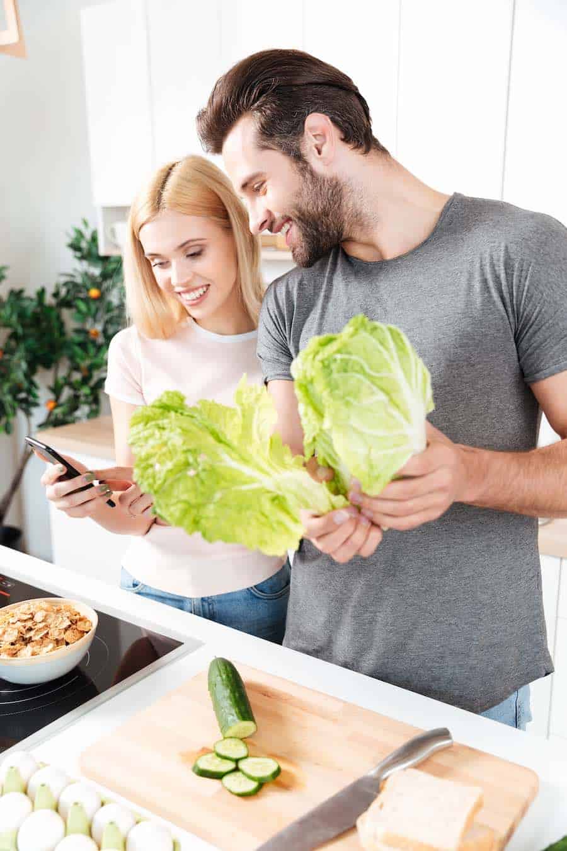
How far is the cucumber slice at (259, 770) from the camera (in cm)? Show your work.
Endpoints: (238, 768), (281, 769)
Real size ≈ 5.3 cm
Size in pixels = √((281 - 238)² + (769 - 768)²) = 43 px
Focal length ≈ 750 px
Depth = focal length · real size / size in pixels = 750 · 5.3 / 43 = 92.4 cm
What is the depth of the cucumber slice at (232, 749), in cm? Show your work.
Endpoints: (213, 746), (248, 753)
Real size ≈ 4.5 cm
Size in pixels = √((248 - 213)² + (753 - 746)²) = 36 px
Depth = focal length · real size / size in pixels = 750 · 4.5 / 36 = 93.8 cm
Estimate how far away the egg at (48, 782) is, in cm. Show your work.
Endpoints: (28, 782), (69, 782)
Real size ≈ 4.9 cm
Size in pixels = 69 - 28 = 41 px
Depth = focal length · real size / size in pixels = 750 · 4.9 / 41 = 89.6 cm
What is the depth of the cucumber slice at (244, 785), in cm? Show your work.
Endpoints: (224, 775), (256, 794)
Real size ≈ 4.4 cm
Size in pixels = √((256 - 224)² + (794 - 775)²) = 37 px
Depth = focal length · real size / size in pixels = 750 · 4.4 / 37 = 89.2 cm
